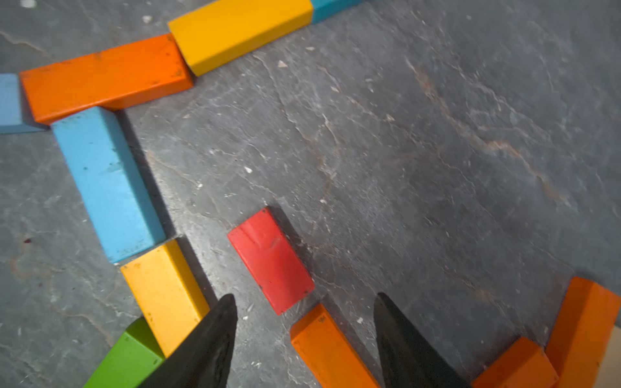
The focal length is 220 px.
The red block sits 0.143 m from the camera.
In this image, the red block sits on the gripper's left.
